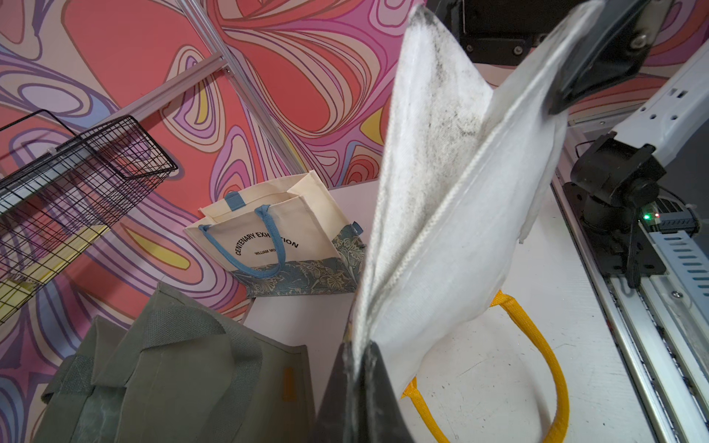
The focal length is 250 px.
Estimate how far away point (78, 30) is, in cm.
45.4
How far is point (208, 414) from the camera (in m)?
0.27
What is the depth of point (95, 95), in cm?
46.5
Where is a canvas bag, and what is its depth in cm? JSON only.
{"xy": [277, 233], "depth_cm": 48.1}
